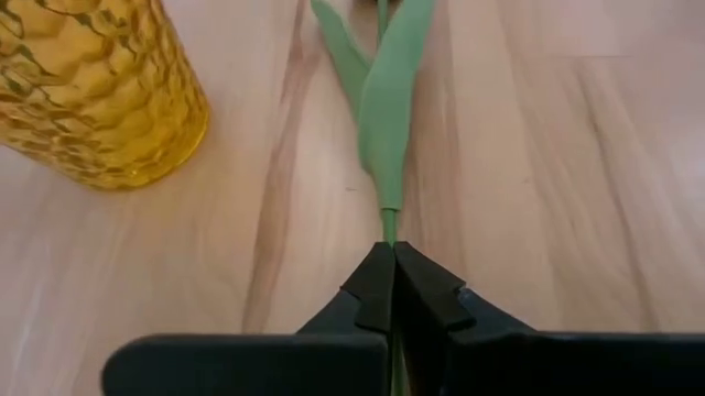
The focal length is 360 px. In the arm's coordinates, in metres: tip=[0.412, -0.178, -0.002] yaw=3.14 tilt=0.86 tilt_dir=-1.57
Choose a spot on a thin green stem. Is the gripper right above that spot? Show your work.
Thin green stem: pixel (388, 224)
Going straight down, the gripper lands at: (388, 264)
Offset right in the picture ≈ 0.001 m
Offset up in the picture ≈ 0.012 m
Picture right, in the arm's axes = (cos(yaw), sin(yaw)) = (cos(3.14), sin(3.14)) = (-1.000, 0.002)
Picture up, in the arm's axes = (-sin(yaw), cos(yaw)) = (-0.002, -1.000)
Move = offset right × picture right + offset up × picture up = 0.001 × (-1.000, 0.002) + 0.012 × (-0.002, -1.000) = (-0.001, -0.012) m
Target = tip + move = (0.412, -0.178) + (-0.001, -0.012) = (0.411, -0.190) m
Length of the move = √((-0.001)² + (-0.012)²) = 0.012 m
Lined up (within 0.02 m)? 0.012 < 0.02, so yes
